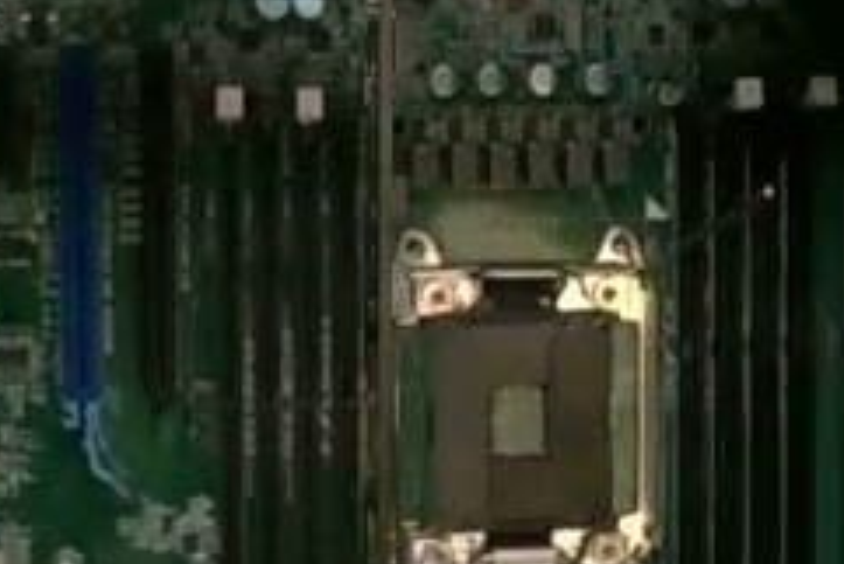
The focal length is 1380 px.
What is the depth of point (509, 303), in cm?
37.2
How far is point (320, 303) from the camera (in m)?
0.368
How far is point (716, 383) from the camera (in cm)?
37.5
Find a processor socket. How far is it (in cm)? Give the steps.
Pixel: (537, 355)
Endpoints: (423, 418), (658, 414)
Size in pixels = sqrt((658 - 423)^2 + (418 - 414)^2) = 235 px
Actual size ≈ 6.5 cm
Distance = focal length * actual size / size in pixels = 1380 * 6.5 / 235 = 38.2 cm
